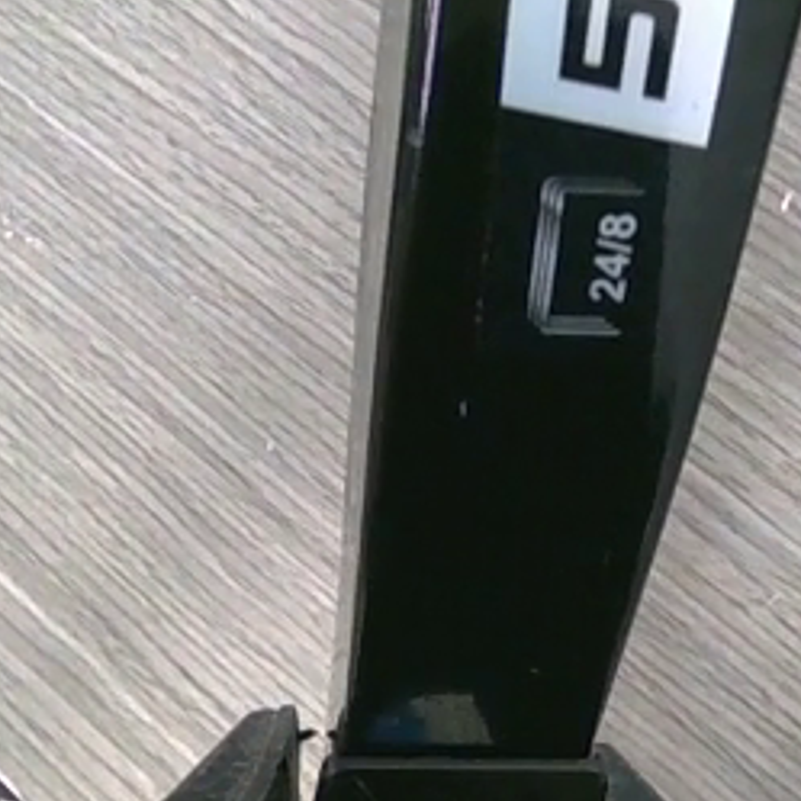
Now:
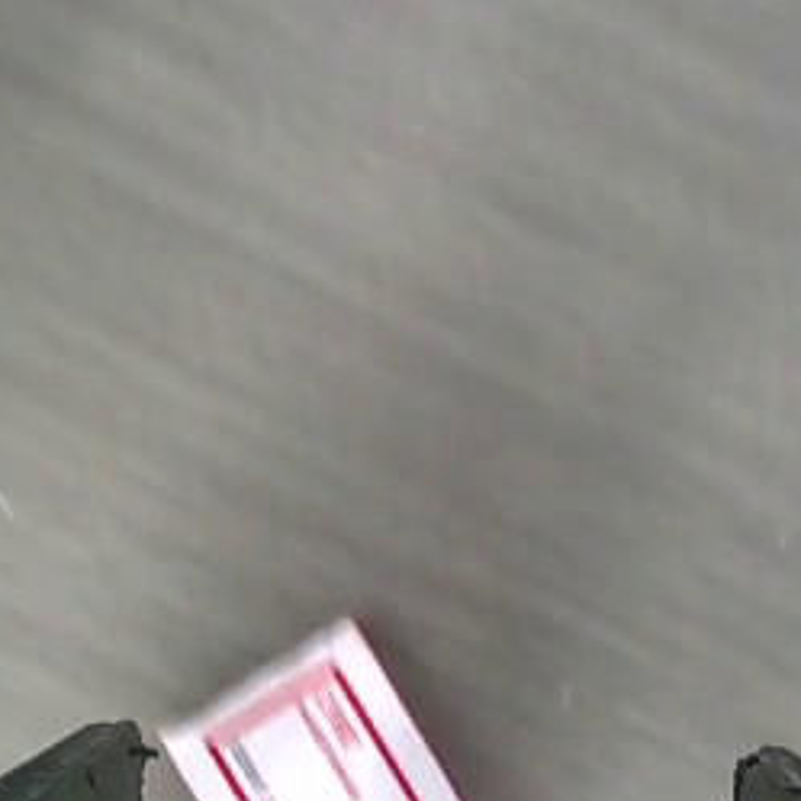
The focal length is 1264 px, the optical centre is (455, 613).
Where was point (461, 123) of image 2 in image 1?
out of view
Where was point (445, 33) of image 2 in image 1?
out of view
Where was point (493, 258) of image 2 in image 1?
out of view
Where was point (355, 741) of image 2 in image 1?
out of view
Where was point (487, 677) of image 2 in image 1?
out of view
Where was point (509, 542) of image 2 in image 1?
out of view
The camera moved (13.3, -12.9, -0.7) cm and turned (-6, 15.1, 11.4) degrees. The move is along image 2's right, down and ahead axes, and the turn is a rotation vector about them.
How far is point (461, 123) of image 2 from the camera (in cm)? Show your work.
Match in image 1: out of view, so can't triangulate
Depth ~ 22.6 cm
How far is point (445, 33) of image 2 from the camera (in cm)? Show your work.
Match in image 1: out of view, so can't triangulate
Depth ~ 22.6 cm
